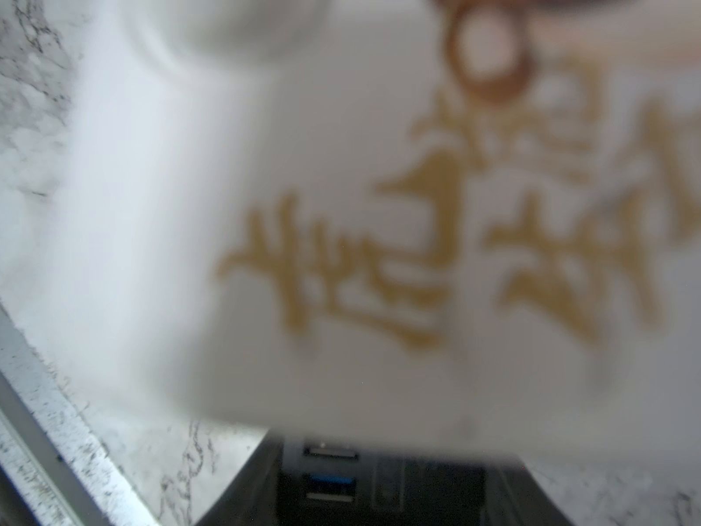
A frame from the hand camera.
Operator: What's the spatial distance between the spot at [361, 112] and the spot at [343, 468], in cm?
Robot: 11
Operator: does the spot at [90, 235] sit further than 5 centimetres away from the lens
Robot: yes
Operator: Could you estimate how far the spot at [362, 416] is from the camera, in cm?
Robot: 10
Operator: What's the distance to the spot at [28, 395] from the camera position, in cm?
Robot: 12
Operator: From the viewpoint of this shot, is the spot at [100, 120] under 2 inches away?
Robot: no
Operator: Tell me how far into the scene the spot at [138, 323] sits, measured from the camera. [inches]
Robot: 4
